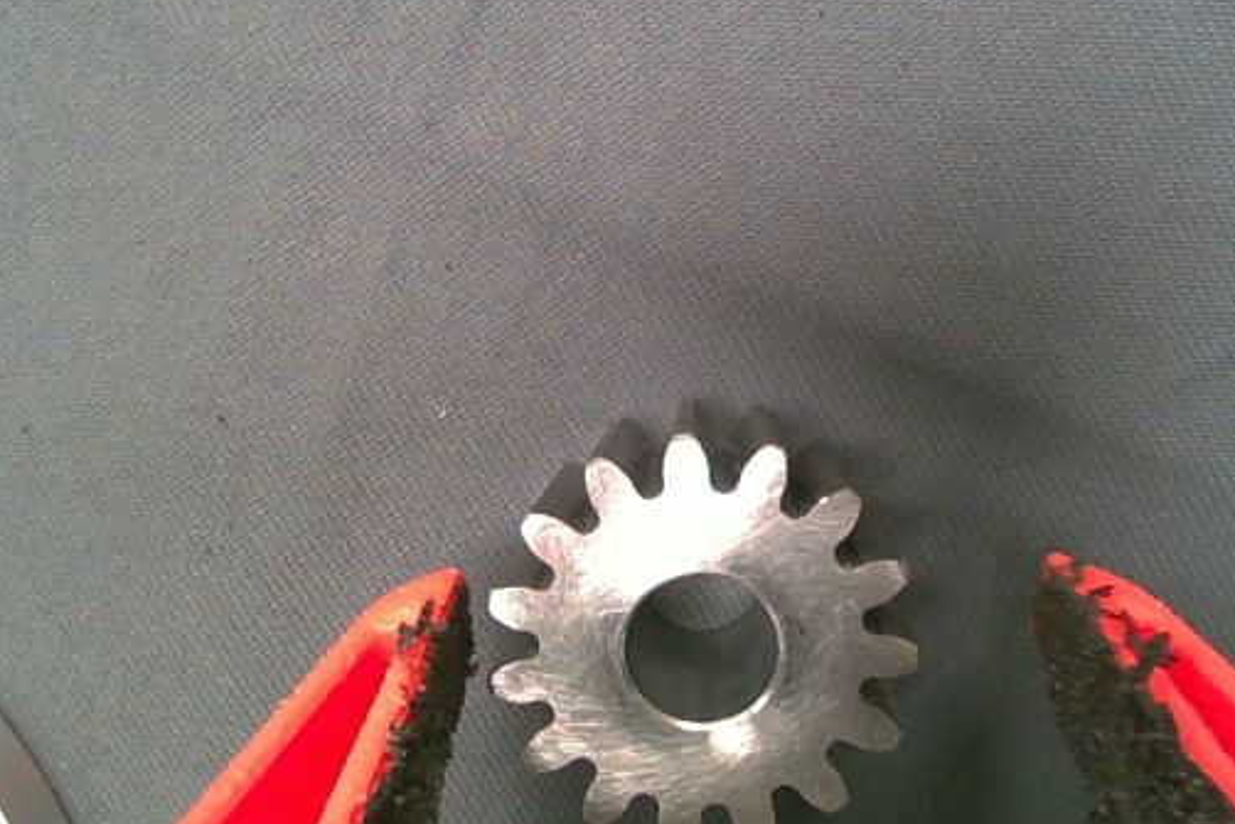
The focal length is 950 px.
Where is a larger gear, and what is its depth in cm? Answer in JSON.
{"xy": [736, 532], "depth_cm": 9.0}
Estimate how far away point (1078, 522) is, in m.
0.111
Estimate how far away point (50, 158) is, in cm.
11.4
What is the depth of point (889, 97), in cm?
11.0
